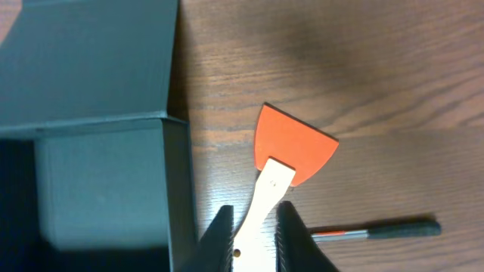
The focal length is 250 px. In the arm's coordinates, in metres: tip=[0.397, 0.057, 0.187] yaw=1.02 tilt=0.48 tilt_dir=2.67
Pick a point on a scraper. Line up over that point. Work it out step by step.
Scraper: pixel (295, 148)
Where the gripper would land: (248, 173)
Gap right in the picture ≈ 0.055 m
Gap up in the picture ≈ 0.029 m
Picture right, in the arm's axes = (cos(yaw), sin(yaw)) = (cos(1.02), sin(1.02)) = (0.523, 0.852)
Picture up, in the arm's axes = (-sin(yaw), cos(yaw)) = (-0.852, 0.523)
Move = gap right × picture right + gap up × picture up = 0.055 × (0.523, 0.852) + 0.029 × (-0.852, 0.523) = (0.004, 0.062) m
Target = tip + move = (0.397, 0.057) + (0.004, 0.062) = (0.401, 0.119) m
Length of the move = √(0.004² + 0.062²) = 0.062 m
Lined up before moving (within 0.02 m)? 0.062 ≥ 0.02, so no
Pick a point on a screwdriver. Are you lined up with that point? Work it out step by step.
Screwdriver: pixel (419, 229)
Where the gripper would land: (248, 173)
Gap right in the picture ≈ 0.195 m
Gap up in the picture ≈ -0.062 m
Picture right, in the arm's axes = (cos(yaw), sin(yaw)) = (cos(1.02), sin(1.02)) = (0.523, 0.852)
Picture up, in the arm's axes = (-sin(yaw), cos(yaw)) = (-0.852, 0.523)
Move = gap right × picture right + gap up × picture up = 0.195 × (0.523, 0.852) + (-0.062) × (-0.852, 0.523) = (0.155, 0.134) m
Target = tip + move = (0.397, 0.057) + (0.155, 0.134) = (0.552, 0.191) m
Length of the move = √(0.155² + 0.134²) = 0.205 m
Lined up (within 0.02 m)? 0.205 ≥ 0.02, so no
